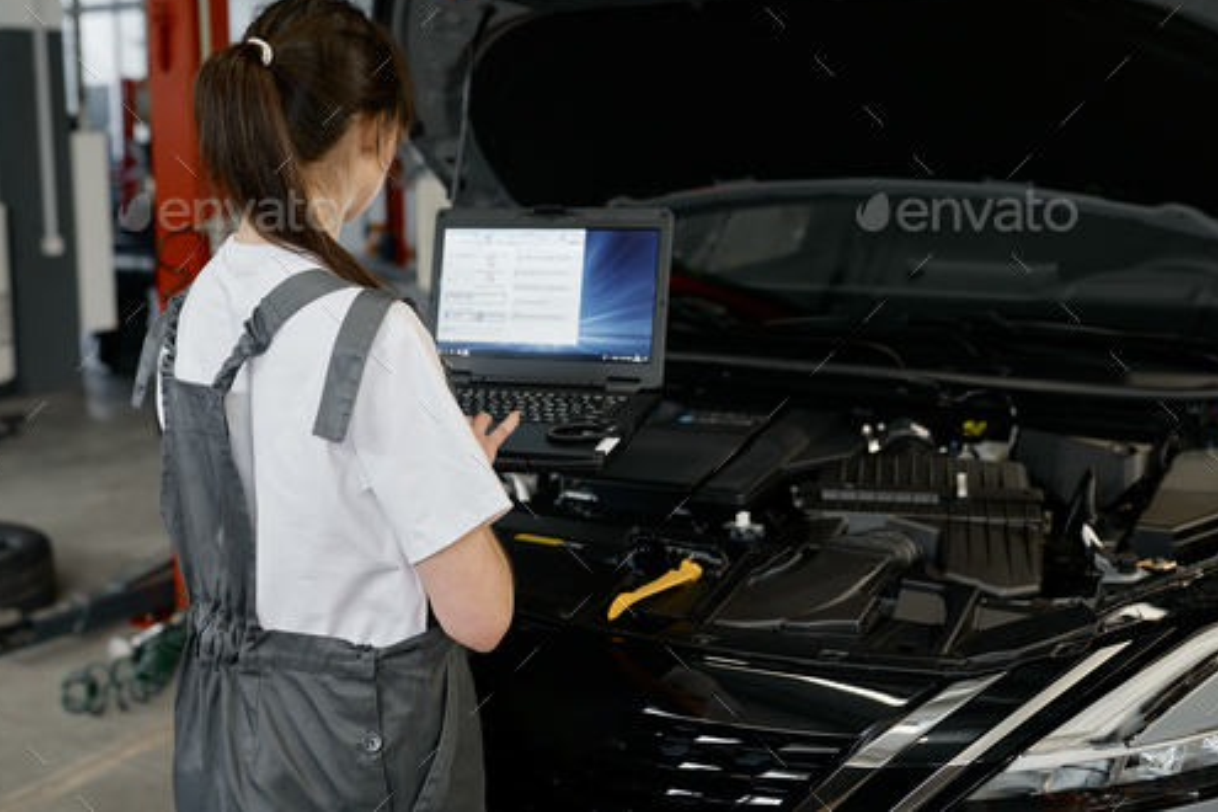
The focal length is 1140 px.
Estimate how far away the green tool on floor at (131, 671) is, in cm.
267.4
